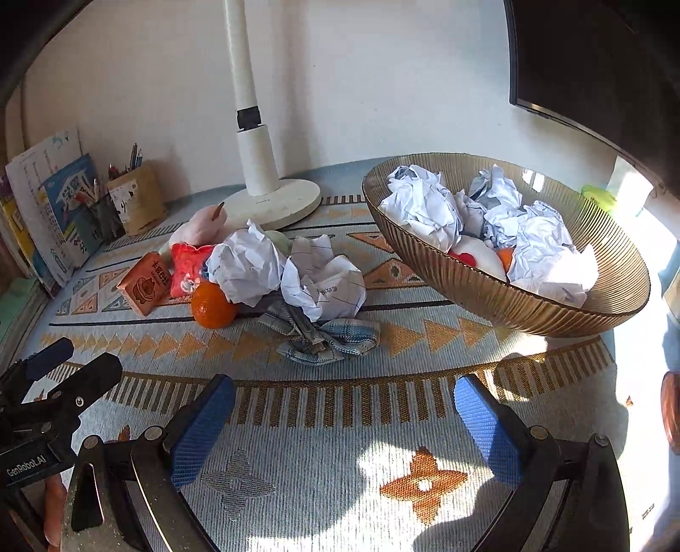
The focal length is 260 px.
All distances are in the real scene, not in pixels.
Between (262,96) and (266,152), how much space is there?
0.383 feet

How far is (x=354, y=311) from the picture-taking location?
0.185 meters

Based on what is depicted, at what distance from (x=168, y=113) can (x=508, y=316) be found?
56.3cm

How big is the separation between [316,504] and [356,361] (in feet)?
0.308

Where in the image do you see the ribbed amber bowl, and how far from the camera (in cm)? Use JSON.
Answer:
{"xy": [502, 297], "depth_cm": 10.6}

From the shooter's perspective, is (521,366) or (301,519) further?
(521,366)

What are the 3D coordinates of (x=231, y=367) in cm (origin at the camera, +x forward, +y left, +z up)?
(16.8, 7.8, -4.7)

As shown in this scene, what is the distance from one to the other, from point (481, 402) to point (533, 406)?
0.089m

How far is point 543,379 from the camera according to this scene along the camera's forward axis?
0.137 meters

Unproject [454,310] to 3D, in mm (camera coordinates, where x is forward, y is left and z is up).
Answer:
(190, -86, -8)

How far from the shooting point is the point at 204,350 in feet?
0.590

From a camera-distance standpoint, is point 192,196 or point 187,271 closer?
point 187,271

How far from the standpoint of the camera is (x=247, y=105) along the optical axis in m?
0.264

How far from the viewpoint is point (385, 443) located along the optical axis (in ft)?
0.416

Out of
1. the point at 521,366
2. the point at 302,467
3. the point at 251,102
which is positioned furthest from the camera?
the point at 251,102

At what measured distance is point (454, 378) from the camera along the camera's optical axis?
0.150 m

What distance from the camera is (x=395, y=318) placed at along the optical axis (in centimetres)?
19.0

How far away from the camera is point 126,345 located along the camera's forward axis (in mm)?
186
